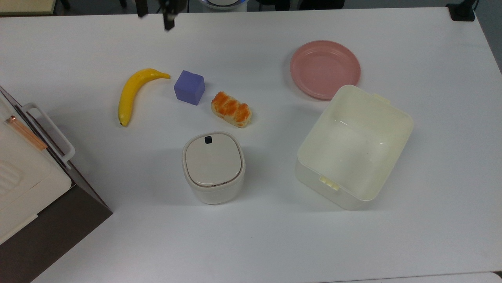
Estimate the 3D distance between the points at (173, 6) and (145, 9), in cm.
9.7
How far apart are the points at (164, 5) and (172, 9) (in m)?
0.017
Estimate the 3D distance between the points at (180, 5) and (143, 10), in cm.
9.3
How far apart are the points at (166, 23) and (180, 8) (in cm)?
4.4
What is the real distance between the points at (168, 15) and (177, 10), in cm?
3.1
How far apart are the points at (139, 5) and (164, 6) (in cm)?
6.7
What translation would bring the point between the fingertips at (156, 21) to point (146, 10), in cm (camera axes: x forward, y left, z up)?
0.3, 2.0, 2.1
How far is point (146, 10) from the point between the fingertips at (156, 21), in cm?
2.9
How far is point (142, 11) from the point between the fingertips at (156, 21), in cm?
3.0
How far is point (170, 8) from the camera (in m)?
0.585
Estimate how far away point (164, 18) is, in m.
0.612
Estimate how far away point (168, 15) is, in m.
0.609
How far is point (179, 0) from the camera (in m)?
0.571
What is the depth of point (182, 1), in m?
0.589
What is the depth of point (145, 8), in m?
0.647
